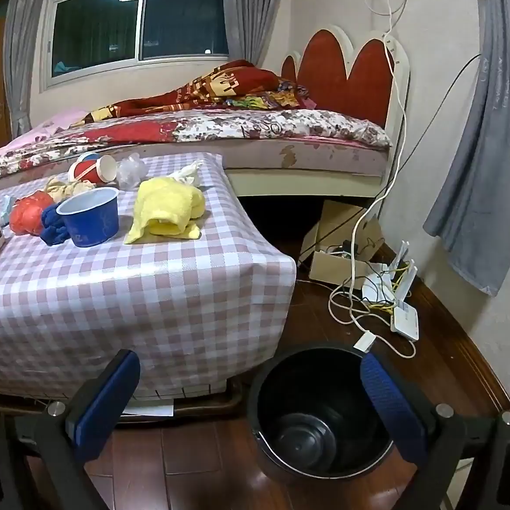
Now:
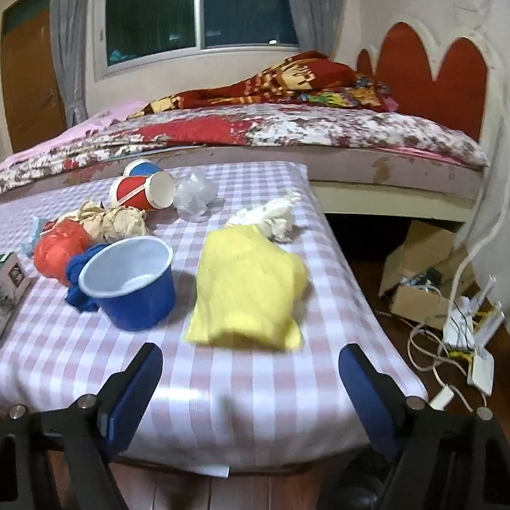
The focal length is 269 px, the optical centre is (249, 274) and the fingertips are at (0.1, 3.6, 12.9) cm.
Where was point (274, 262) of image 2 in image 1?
[180, 188]
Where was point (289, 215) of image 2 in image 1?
[196, 175]
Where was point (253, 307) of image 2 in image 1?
[166, 208]
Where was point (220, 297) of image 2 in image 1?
[147, 207]
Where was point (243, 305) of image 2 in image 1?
[160, 207]
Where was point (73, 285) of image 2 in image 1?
[45, 227]
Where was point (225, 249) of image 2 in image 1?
[151, 187]
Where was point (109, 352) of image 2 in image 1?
[74, 257]
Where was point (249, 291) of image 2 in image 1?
[164, 201]
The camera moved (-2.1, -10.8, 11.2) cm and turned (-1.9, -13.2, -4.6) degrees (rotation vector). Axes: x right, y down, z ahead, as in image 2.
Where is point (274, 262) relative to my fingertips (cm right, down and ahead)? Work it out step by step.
Match in image 1: (180, 188)
Lens distortion: too large to triangulate
Depth by eye ≈ 19.9 cm
Right of the camera = (x - centre x) · depth / focal length = (274 - 249) · 19.9 / 269 = 1.8 cm
Down from the camera = (y - centre y) · depth / focal length = (262 - 274) · 19.9 / 269 = -0.9 cm
Offset = (right, down, depth) - fingertips = (1.8, -0.9, 19.9) - (0.1, 3.6, 12.9) = (1.7, -4.5, 7.0) cm
Between the fingers? no
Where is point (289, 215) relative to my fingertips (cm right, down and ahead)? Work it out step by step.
Match in image 1: (196, 175)
Lens distortion: too large to triangulate
Depth by eye ≈ 28.7 cm
Right of the camera ≈ 4.4 cm
Down from the camera ≈ -6.5 cm
Offset = (right, down, depth) - fingertips = (4.4, -6.5, 28.7) - (0.1, 3.6, 12.9) = (4.3, -10.1, 15.8) cm
Between the fingers? no
